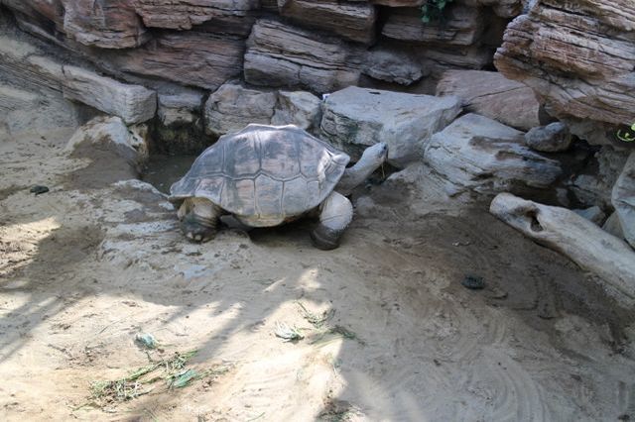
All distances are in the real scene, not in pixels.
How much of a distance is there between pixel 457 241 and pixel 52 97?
20.0 feet

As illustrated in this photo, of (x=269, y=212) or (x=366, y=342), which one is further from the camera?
(x=269, y=212)

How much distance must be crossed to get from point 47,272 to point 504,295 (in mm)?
3765

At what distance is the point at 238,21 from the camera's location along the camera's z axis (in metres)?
8.11

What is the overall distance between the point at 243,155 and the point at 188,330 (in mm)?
1852

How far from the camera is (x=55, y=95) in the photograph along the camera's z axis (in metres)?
8.63

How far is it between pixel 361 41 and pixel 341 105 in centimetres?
113

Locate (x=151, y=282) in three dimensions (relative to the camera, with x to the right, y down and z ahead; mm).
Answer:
(-1335, 578, 4941)

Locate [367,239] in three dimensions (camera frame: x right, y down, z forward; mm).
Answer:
(473, 267, 5809)

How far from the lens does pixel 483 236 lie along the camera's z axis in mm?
5711

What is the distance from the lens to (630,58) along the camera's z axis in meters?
4.33

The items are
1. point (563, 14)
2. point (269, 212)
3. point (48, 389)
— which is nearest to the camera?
point (48, 389)

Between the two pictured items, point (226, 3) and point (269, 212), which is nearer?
point (269, 212)

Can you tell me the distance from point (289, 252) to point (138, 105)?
3.87m

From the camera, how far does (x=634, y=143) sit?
486 centimetres

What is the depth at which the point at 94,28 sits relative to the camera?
26.3 feet

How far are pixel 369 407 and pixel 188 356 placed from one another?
4.13 feet

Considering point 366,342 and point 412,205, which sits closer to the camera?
point 366,342

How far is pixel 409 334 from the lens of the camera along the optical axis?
14.2ft

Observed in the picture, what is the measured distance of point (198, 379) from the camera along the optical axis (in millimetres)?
3811

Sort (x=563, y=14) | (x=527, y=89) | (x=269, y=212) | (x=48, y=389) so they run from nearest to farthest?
(x=48, y=389) < (x=563, y=14) < (x=269, y=212) < (x=527, y=89)

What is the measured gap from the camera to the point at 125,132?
8047 mm

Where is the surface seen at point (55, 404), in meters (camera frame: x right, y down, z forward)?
(-1.53, 1.13, 3.59)
